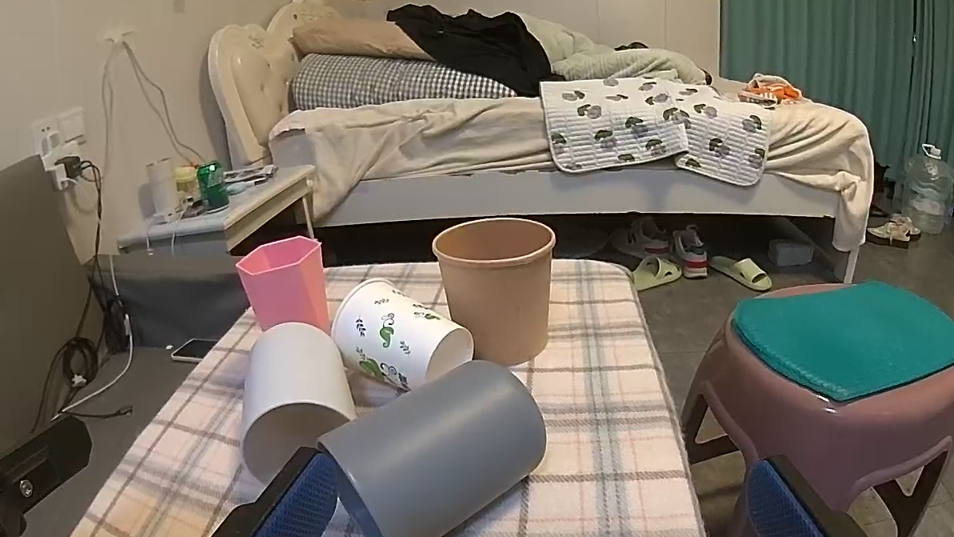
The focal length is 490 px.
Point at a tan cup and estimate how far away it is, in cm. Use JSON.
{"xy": [502, 324], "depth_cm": 34.4}
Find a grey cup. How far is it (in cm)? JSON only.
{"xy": [453, 443], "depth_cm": 21.5}
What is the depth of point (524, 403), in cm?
23.9
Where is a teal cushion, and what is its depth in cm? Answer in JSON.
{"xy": [866, 338], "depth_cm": 44.3}
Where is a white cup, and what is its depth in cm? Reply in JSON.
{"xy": [395, 338], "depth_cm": 30.4}
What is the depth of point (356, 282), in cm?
49.8
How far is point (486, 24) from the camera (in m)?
1.49
